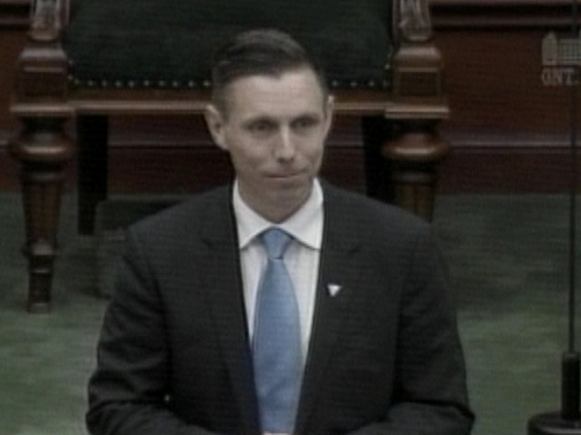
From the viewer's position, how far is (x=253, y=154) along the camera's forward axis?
821cm

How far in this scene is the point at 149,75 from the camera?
13.9 meters

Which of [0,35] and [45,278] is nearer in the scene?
[45,278]

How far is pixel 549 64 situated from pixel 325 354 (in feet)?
27.7

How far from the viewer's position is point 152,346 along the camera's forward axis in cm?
837

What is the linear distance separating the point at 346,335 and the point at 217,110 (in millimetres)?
409

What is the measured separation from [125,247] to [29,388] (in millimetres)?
4436

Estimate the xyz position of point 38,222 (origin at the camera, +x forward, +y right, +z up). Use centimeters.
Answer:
(1408, -66, -1)

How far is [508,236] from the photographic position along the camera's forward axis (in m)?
15.7

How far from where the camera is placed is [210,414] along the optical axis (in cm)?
843

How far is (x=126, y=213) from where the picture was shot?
50.4 ft

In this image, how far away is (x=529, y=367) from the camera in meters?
13.3

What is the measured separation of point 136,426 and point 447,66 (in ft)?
27.8

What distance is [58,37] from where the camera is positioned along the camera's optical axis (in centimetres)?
1384

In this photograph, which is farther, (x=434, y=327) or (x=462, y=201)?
(x=462, y=201)

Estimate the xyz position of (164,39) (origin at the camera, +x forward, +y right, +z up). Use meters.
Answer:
(13.87, -0.32, 0.46)

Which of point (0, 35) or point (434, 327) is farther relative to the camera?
point (0, 35)

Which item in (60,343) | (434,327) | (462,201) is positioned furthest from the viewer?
(462,201)

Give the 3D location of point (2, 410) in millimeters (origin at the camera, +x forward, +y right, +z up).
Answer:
(12593, -673, -452)

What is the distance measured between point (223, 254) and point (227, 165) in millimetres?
8269

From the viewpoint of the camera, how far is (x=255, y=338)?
8383 millimetres

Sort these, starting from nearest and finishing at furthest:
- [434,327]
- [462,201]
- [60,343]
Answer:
1. [434,327]
2. [60,343]
3. [462,201]

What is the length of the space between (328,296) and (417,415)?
23 centimetres
